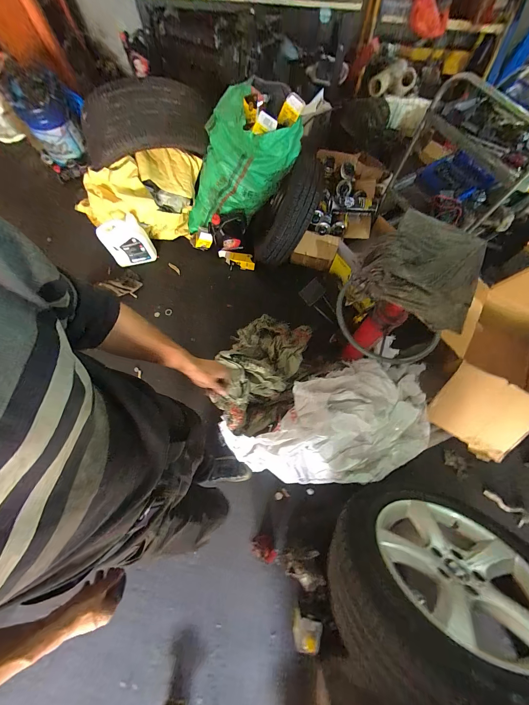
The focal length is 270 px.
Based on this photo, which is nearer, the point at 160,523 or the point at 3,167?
the point at 160,523

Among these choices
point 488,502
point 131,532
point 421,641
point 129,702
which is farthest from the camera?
point 488,502

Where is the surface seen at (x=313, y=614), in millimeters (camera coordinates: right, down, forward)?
(184, 994, 1037)

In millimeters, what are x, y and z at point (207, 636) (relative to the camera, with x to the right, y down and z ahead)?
(-229, 1140, 1099)

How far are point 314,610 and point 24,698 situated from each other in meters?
1.244

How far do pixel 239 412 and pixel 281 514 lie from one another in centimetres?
53.2

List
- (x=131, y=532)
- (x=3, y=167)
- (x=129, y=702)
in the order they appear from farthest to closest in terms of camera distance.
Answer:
1. (x=3, y=167)
2. (x=129, y=702)
3. (x=131, y=532)

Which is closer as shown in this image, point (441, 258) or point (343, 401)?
point (441, 258)

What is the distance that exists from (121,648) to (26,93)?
9.103 feet

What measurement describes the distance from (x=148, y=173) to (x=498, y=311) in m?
1.965

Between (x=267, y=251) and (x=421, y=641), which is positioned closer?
(x=421, y=641)

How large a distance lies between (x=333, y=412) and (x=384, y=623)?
2.170ft

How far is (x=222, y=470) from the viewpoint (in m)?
1.232

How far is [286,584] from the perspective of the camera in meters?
1.140

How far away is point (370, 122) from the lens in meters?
2.143

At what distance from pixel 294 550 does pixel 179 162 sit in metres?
1.931

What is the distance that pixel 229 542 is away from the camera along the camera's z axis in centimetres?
122.8

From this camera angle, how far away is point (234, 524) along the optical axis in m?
1.267

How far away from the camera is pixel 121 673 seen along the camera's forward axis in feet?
3.633

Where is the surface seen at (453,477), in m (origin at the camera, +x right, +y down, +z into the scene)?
(0.924, 0.612, 1.335)

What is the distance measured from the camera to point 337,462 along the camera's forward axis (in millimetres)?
1160

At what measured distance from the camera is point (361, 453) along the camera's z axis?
1223 millimetres

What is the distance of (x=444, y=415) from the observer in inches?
55.46
